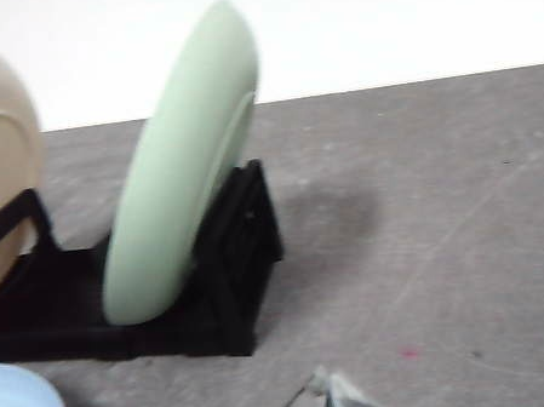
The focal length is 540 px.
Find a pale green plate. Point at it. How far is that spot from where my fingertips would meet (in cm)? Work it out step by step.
Where the fingertips would meet: pixel (328, 387), depth ~ 13.4 cm
Pale green plate: pixel (192, 141), depth ~ 24.3 cm
Ahead = object depth - fingertip depth = 24.3 - 13.4 = 10.9 cm
Right of the fingertips ~ -6.1 cm
Down from the fingertips ~ -8.9 cm
Straight-line distance = sqrt(ahead**2 + right**2 + down**2) = sqrt(10.9**2 + (-6.1)**2 + (-8.9)**2) = 15.3 cm
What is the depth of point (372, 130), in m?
0.601
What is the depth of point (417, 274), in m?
0.368
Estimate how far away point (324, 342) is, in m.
0.328
